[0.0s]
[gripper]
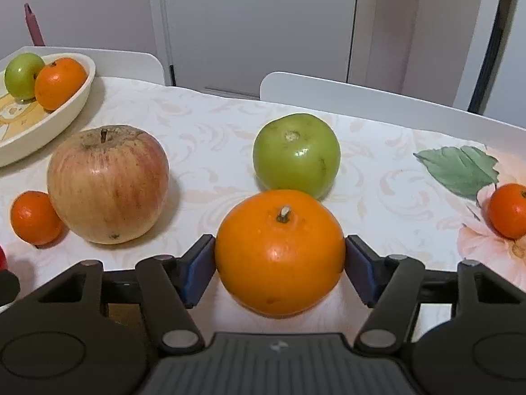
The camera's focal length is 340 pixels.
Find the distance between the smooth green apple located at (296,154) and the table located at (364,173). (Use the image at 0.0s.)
2.8 in.

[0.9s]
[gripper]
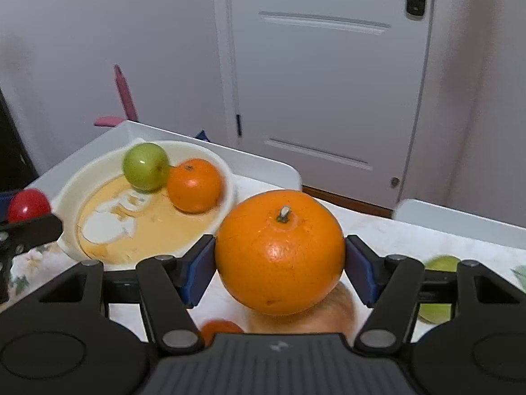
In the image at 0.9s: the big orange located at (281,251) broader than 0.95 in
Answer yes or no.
Yes.

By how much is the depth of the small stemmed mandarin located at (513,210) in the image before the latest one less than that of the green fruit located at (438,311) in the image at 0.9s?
1.3 in.

